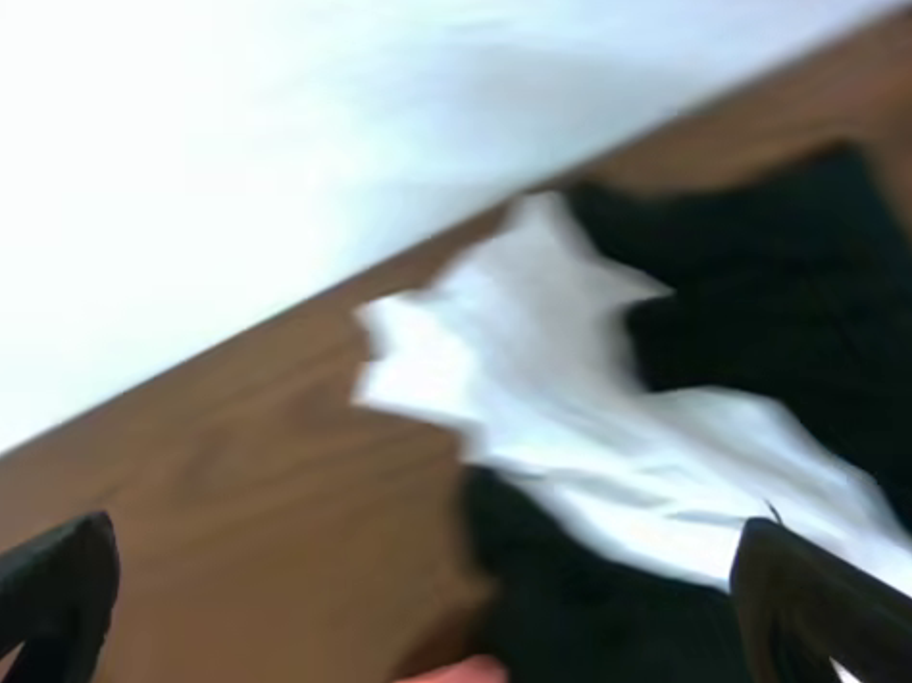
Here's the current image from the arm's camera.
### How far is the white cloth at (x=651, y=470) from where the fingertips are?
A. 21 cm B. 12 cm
A.

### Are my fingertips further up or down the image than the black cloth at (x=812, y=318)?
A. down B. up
A.

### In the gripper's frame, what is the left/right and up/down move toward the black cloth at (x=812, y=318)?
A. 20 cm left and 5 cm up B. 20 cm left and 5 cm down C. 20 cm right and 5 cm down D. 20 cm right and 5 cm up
C.

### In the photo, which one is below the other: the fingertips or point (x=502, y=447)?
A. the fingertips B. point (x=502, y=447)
A.

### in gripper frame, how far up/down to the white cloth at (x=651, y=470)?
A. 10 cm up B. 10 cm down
B.

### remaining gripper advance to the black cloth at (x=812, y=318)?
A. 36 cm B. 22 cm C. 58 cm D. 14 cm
B.

